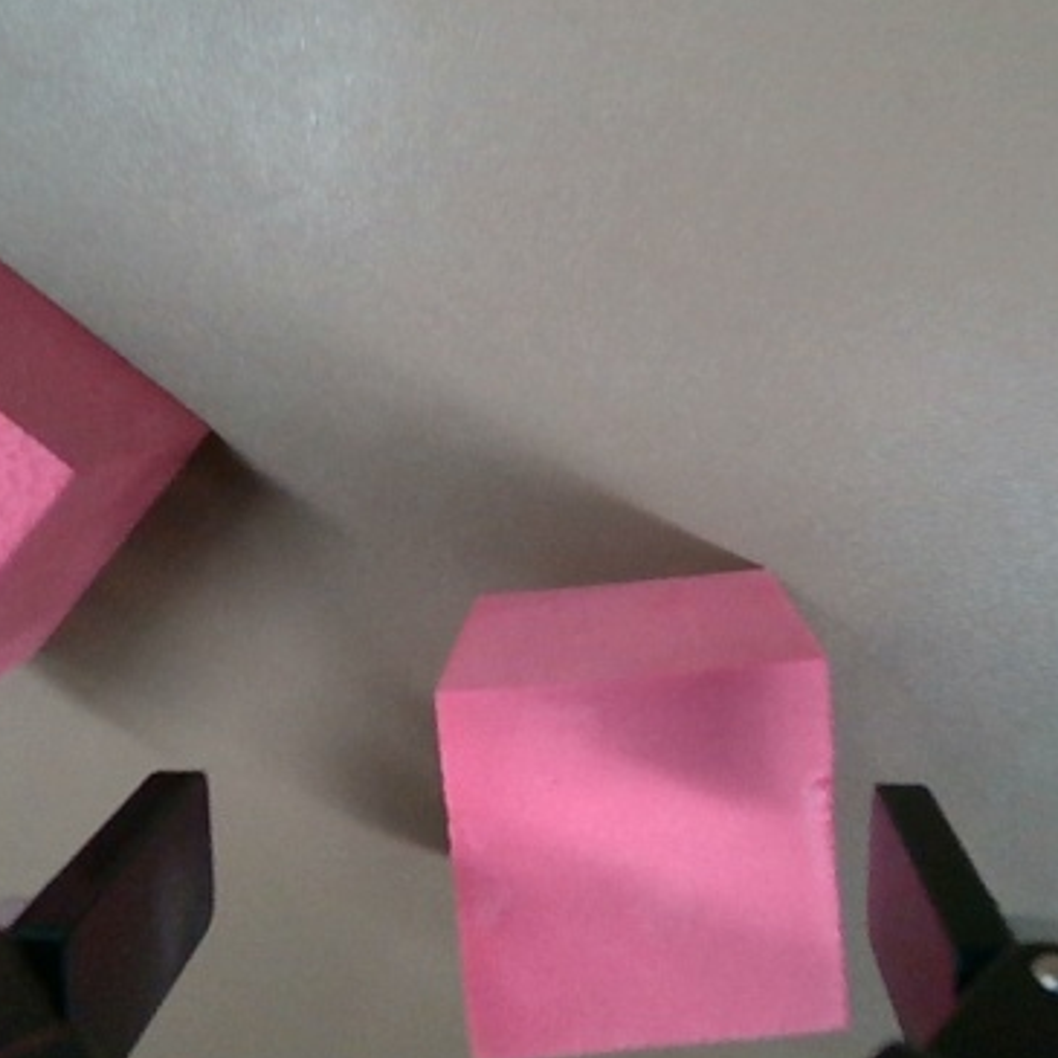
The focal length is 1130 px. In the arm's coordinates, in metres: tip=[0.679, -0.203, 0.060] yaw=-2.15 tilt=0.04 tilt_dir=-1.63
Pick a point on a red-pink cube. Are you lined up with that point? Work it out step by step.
Red-pink cube: at (639, 737)
Spot straight below the gripper: (542, 824)
Offset right in the image ≈ 0.014 m
Offset up in the image ≈ 0.013 m
Image right, in the arm's axes = (cos(yaw), sin(yaw)) = (cos(-2.15), sin(-2.15)) = (-0.547, -0.837)
Image up, in the arm's axes = (-sin(yaw), cos(yaw)) = (0.837, -0.547)
Move = offset right × image right + offset up × image up = 0.014 × (-0.547, -0.837) + 0.013 × (0.837, -0.547) = (0.003, -0.019) m
New position = tip + move = (0.679, -0.203) + (0.003, -0.019) = (0.682, -0.222) m
Distance to move = √(0.003² + (-0.019)²) = 0.019 m
Lined up (within 0.02 m)? 0.019 < 0.02, so yes
